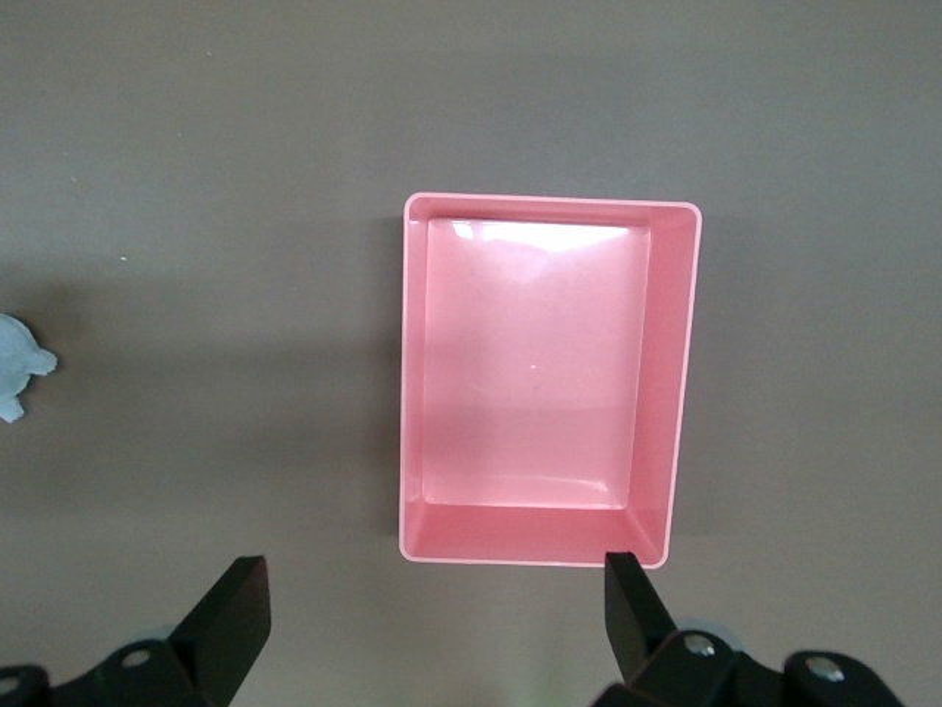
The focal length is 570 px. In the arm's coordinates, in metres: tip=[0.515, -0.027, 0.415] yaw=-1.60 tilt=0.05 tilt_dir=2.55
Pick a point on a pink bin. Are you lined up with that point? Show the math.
Pink bin: pixel (530, 382)
Where the gripper would land: (470, 350)
Gap right in the picture: about 0.060 m
Gap up in the picture: about -0.033 m
Picture right, in the arm's axes = (cos(yaw), sin(yaw)) = (cos(-1.60), sin(-1.60)) = (-0.029, -1.000)
Picture up, in the arm's axes = (-sin(yaw), cos(yaw)) = (1.000, -0.029)
Move = gap right * picture right + gap up * picture up = 0.060 * (-0.029, -1.000) + (-0.033) * (1.000, -0.029) = (-0.035, -0.059) m
Goal = tip + move = (0.515, -0.027) + (-0.035, -0.059) = (0.480, -0.086) m
Distance to move = sqrt((-0.035)^2 + (-0.059)^2) = 0.069 m
Lined up (within 0.02 m)? 0.069 >= 0.02, so no
